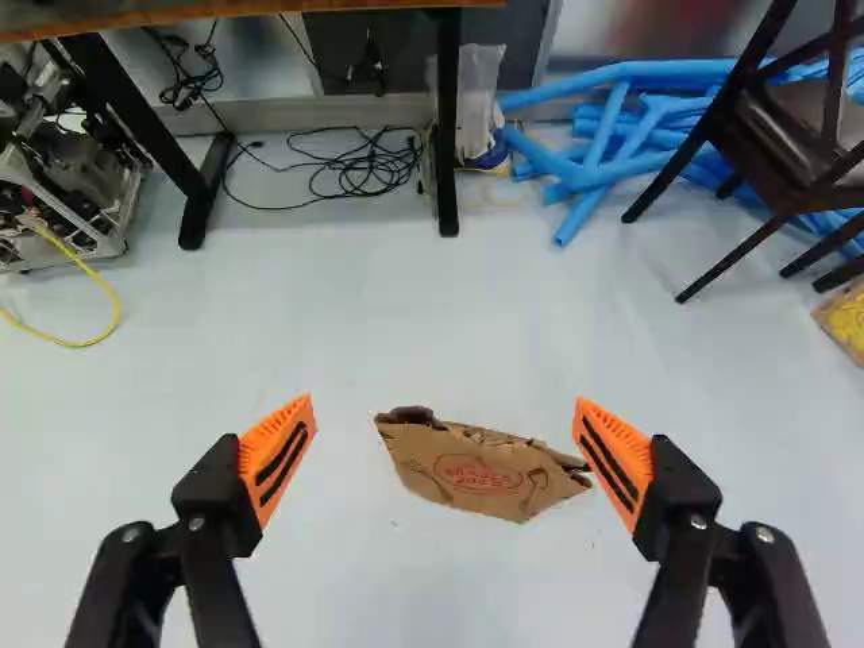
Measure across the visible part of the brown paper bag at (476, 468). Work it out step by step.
Physical size: about 33.3 cm
Edge pixels: (385, 441), (571, 496)
Apparent size = sqrt((571 - 385)^2 + (496 - 441)^2) = 194 px
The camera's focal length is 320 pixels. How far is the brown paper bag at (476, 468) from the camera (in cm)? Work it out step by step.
Depth = focal length * physical size / apparent size = 320 * 33.3 / 194 = 54.9 cm
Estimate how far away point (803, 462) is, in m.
0.84
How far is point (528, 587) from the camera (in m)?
0.72
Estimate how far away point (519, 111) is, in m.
1.29
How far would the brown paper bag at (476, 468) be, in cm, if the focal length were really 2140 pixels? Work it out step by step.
Depth = focal length * physical size / apparent size = 2140 * 33.3 / 194 = 367.3 cm
